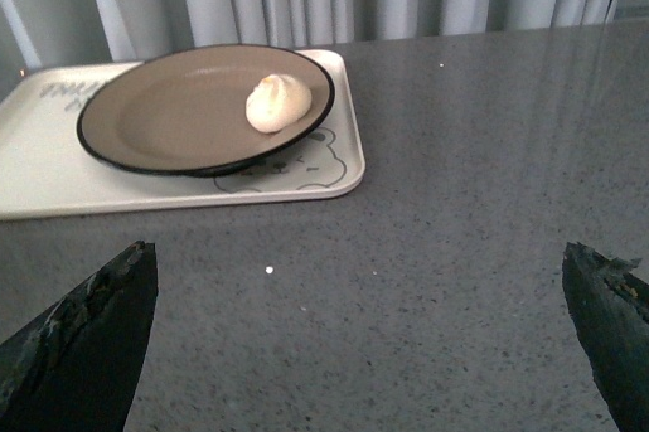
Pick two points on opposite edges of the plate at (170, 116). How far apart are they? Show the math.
Physical span: about 22.9 cm
Opposite edges: (82, 110), (328, 110)
Span in the image = 328 - 82 = 246 px
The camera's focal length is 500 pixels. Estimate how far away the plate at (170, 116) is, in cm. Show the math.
Distance = focal length * physical span / span in the image = 500 * 22.9 / 246 = 46.5 cm
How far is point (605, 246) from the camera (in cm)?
34.1
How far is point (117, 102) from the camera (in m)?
0.495
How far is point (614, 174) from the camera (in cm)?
40.4
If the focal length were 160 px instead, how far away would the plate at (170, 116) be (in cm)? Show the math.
Distance = focal length * physical span / span in the image = 160 * 22.9 / 246 = 14.9 cm
